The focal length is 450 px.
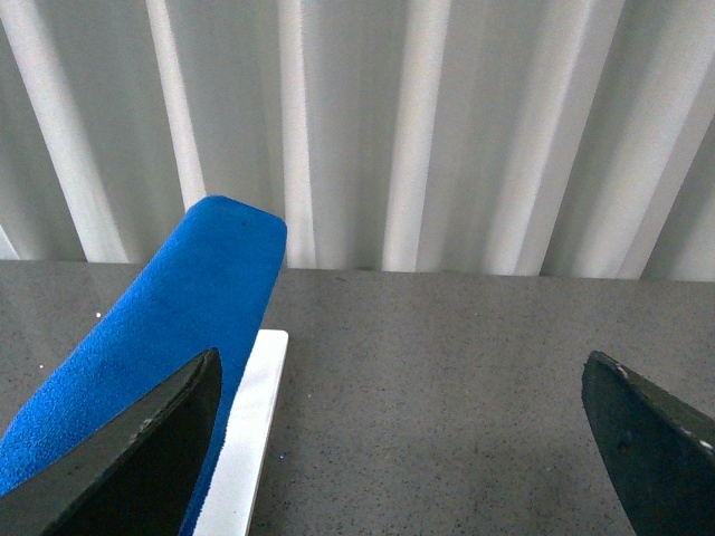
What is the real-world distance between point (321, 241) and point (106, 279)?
1.009 feet

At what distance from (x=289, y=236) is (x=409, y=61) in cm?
28.2

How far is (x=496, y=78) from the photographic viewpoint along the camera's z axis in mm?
545

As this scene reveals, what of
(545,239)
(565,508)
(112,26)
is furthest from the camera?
(545,239)

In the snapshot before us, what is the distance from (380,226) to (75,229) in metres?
0.457

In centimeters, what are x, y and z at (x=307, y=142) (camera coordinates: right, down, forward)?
(-6.0, -16.3, 54.8)

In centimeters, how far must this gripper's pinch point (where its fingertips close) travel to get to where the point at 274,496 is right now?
30.7

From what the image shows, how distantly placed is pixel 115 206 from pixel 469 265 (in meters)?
0.522

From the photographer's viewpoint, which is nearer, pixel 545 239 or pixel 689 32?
pixel 689 32

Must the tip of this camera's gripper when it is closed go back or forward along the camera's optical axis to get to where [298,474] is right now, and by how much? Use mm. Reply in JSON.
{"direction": "forward", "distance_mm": 272}

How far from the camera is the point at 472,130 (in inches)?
22.75

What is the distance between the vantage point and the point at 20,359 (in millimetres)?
478

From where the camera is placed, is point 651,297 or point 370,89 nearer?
point 370,89

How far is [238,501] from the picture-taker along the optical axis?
34.5cm

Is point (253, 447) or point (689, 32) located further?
point (689, 32)

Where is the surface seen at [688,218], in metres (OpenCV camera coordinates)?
(0.488, -0.083, 0.649)

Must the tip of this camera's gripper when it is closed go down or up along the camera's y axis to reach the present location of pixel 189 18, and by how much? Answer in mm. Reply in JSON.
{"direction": "up", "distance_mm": 296}

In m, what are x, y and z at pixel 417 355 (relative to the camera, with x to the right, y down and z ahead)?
(0.070, 0.093, 0.513)

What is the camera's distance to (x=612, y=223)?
632mm

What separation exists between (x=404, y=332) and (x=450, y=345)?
5.8 cm

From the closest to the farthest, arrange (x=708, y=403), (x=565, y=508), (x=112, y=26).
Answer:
(x=565, y=508), (x=708, y=403), (x=112, y=26)

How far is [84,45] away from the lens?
51.2cm

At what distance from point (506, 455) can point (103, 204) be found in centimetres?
57.9

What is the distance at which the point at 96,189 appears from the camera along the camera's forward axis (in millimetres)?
587

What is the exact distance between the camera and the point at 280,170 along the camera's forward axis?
0.609 m

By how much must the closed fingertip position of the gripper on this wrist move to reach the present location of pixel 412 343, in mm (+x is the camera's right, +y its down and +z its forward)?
(58, 60, 429)

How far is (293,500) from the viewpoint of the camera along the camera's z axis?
0.353m
